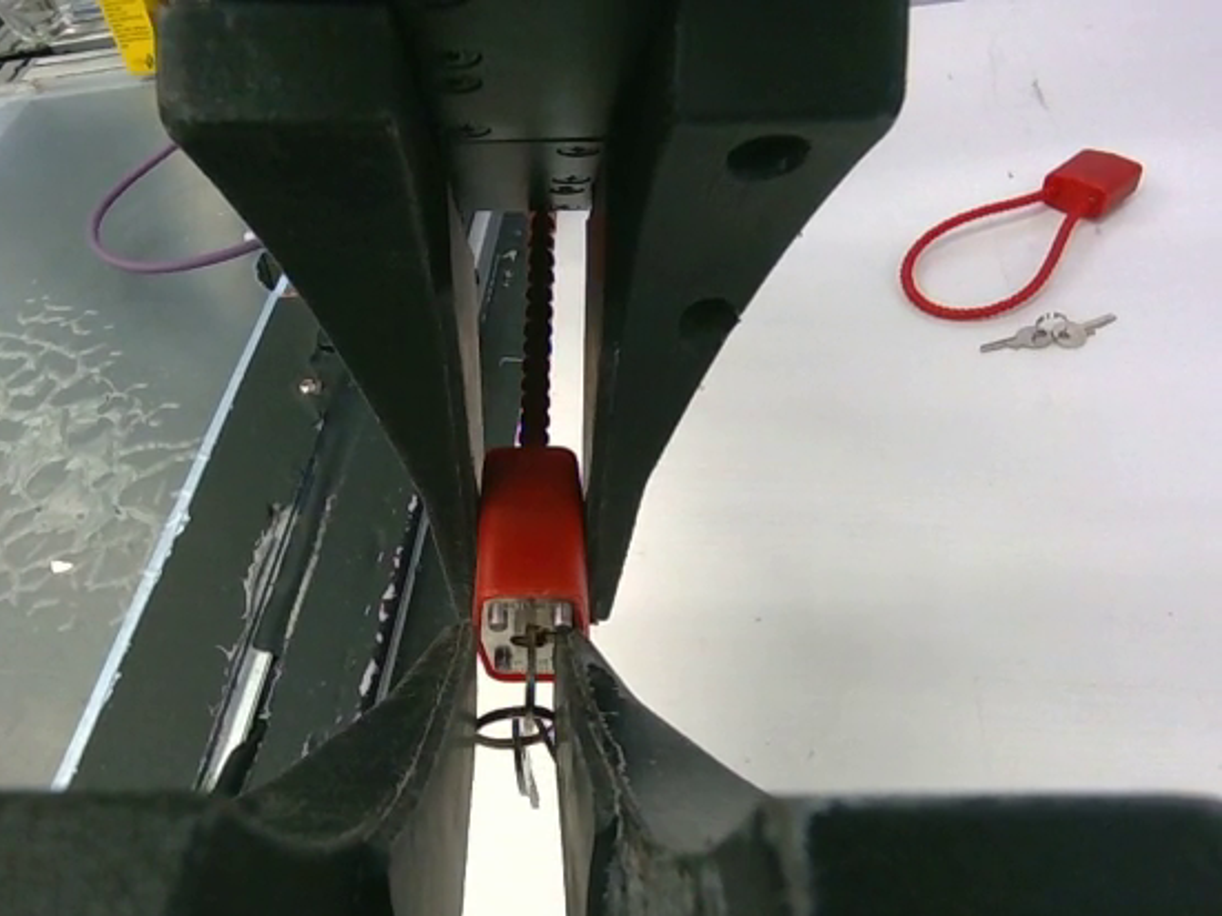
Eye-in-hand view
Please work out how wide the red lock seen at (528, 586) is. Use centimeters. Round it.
It's about 2 centimeters across.
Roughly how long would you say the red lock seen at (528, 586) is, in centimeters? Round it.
Roughly 4 centimeters.
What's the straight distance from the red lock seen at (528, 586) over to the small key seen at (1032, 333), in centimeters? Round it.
Best guess: 38 centimeters.
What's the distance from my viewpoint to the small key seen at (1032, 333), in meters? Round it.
Approximately 0.41 meters.
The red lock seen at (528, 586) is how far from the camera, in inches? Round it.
Depth: 5 inches.
